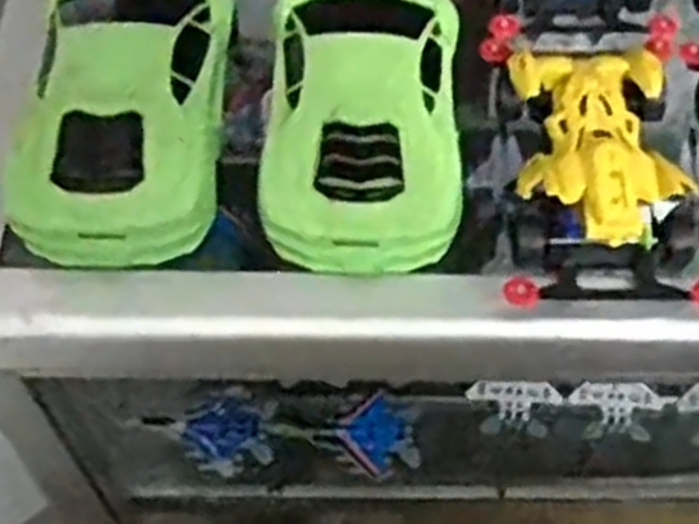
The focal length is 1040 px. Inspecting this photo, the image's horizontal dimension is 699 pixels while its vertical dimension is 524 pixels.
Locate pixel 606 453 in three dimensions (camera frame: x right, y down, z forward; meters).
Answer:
(0.162, 0.120, 0.636)

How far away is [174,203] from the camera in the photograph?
418 mm

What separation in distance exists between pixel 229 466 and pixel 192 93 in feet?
0.91

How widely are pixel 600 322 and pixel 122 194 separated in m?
0.19

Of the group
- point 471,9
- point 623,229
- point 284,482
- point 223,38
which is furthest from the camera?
point 284,482

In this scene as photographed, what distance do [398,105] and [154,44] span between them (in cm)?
10.4

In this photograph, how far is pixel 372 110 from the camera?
42.5 cm

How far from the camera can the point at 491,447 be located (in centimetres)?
63.8

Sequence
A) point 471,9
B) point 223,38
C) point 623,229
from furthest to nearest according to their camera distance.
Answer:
1. point 471,9
2. point 223,38
3. point 623,229

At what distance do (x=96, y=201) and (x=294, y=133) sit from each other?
80 mm

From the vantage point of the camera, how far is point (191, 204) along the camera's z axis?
1.376 feet

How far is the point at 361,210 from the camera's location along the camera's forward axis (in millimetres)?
408

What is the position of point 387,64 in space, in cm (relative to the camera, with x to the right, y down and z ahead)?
(1.6, -8.1, 43.9)

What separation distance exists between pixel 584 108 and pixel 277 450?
12.13 inches

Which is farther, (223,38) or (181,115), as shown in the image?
(223,38)

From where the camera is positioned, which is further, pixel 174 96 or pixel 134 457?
pixel 134 457

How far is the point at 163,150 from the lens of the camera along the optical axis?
42.4 centimetres

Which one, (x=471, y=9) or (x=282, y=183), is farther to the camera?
(x=471, y=9)

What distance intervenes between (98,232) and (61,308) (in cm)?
3.3

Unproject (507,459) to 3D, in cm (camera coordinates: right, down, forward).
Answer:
(9.9, 12.3, 63.8)

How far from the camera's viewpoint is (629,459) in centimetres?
63.6

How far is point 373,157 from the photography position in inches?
16.40

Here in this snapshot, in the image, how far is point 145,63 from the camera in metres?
0.44
